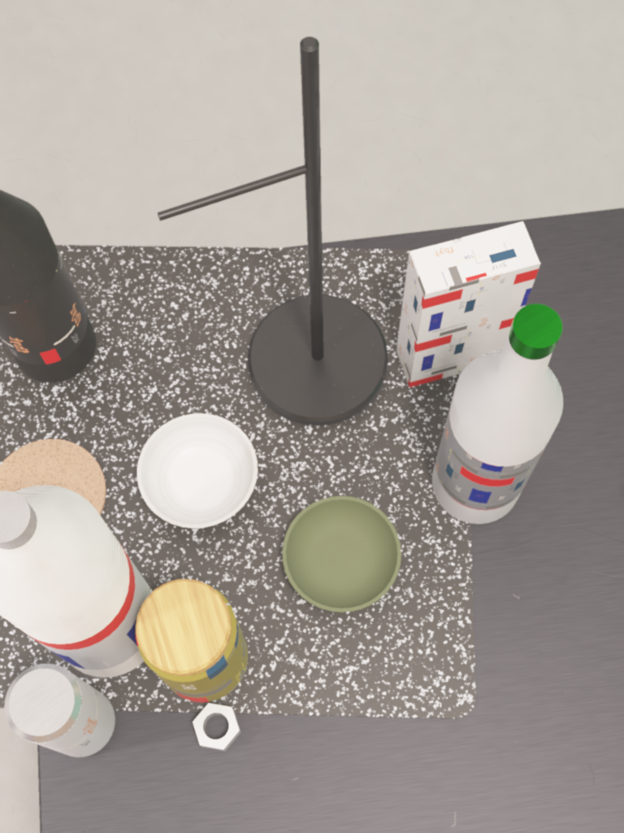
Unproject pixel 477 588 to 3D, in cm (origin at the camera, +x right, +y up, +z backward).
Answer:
(13.8, -14.3, -91.0)

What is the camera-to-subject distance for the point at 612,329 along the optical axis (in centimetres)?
99.6

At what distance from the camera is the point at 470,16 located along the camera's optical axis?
2.159 m

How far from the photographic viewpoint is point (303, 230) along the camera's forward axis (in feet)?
6.516

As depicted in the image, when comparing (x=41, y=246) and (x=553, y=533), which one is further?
(x=553, y=533)

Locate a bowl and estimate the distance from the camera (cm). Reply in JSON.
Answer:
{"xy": [341, 554], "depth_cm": 91.6}

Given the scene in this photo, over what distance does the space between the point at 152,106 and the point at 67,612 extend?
1598 mm

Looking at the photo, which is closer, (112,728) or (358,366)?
(112,728)

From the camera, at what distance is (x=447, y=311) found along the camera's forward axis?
2.790ft

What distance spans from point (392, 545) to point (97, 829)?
321mm

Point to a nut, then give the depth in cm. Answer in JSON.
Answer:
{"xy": [205, 717], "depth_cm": 85.6}

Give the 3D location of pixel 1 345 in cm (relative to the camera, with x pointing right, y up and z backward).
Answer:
(-28.4, 6.5, -99.7)

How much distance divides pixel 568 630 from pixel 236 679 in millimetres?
274

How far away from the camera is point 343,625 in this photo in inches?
35.36

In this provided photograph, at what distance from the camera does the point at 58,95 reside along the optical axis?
6.907 feet

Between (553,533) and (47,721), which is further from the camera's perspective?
(553,533)

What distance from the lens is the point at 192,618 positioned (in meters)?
0.761

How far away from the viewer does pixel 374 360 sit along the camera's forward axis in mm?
970

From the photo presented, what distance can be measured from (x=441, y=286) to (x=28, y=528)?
36.0 centimetres
